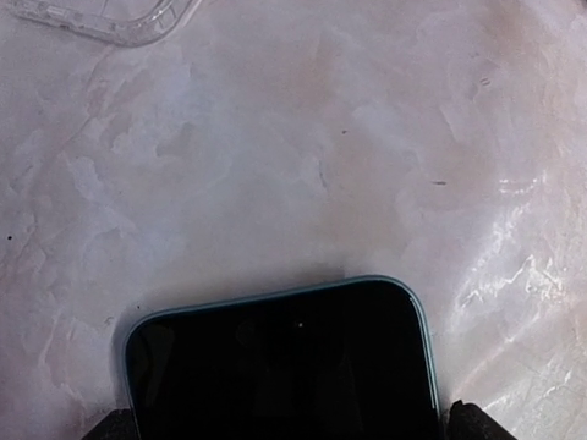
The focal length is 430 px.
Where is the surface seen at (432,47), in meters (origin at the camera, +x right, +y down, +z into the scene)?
(0.042, -0.052, 0.118)

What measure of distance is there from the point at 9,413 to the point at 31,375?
0.01 metres

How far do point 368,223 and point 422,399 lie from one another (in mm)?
46

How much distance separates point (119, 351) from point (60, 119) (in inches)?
2.68

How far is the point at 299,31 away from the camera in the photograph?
118mm

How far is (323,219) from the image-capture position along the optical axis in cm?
10.8

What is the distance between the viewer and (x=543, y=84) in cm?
11.8

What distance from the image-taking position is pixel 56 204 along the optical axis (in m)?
0.11

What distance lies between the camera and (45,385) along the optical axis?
9.7 centimetres

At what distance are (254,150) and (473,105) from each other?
0.06m

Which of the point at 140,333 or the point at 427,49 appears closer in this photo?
the point at 140,333

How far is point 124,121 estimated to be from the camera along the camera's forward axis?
0.11m

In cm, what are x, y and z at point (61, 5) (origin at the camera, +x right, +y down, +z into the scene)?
(-7.8, -7.2, 11.9)

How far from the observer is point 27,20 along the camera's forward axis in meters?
0.12

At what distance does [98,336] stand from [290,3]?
109 mm

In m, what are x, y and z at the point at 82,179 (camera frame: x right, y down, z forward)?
(-0.057, -0.011, 0.108)

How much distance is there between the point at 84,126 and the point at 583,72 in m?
0.16

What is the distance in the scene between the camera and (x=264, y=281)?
0.343ft

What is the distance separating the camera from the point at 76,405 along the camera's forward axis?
9.7 cm
